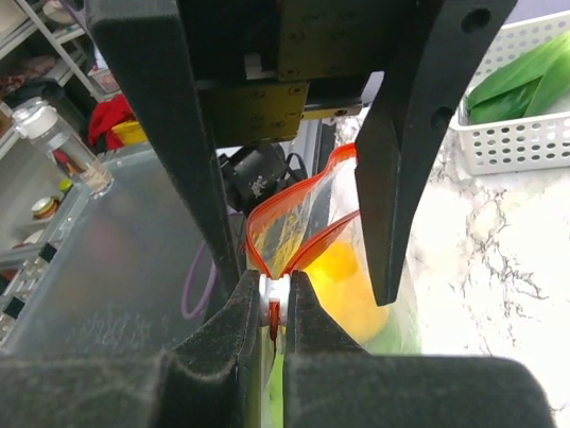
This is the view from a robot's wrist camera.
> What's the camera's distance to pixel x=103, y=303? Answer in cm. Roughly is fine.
Maybe 64 centimetres.
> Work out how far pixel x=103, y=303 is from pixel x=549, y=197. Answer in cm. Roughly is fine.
Roughly 62 centimetres in a straight line.
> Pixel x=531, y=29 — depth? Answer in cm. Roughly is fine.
54 centimetres or so.
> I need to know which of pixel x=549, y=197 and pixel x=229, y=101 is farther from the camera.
The more distant is pixel x=549, y=197.
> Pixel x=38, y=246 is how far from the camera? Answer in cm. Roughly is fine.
Depth: 79 centimetres.
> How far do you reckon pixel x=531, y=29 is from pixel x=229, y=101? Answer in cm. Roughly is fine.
Around 56 centimetres.
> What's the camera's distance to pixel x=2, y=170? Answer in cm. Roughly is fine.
The camera is 226 centimetres from pixel x=2, y=170.
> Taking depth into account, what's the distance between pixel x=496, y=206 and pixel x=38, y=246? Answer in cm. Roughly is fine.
Around 78 centimetres, point to point.
